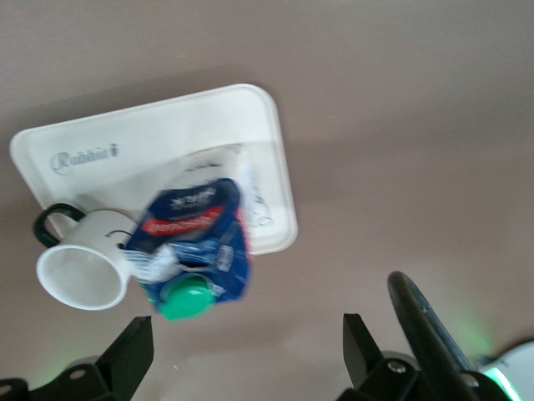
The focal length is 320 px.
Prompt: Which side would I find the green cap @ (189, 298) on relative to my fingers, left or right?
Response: left

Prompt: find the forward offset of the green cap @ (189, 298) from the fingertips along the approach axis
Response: 3.6 cm

